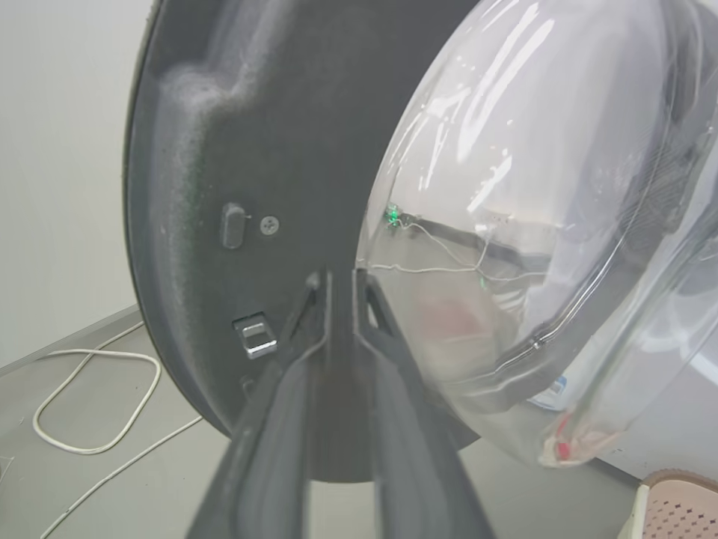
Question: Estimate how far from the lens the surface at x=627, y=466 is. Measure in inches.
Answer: 21.8 inches

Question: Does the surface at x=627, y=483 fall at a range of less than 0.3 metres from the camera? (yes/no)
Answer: no

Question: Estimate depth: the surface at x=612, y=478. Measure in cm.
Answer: 58.5 centimetres

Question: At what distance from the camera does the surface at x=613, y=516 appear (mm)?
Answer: 540 millimetres

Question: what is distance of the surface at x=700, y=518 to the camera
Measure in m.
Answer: 0.442 metres

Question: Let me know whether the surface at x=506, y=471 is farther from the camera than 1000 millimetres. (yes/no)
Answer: no

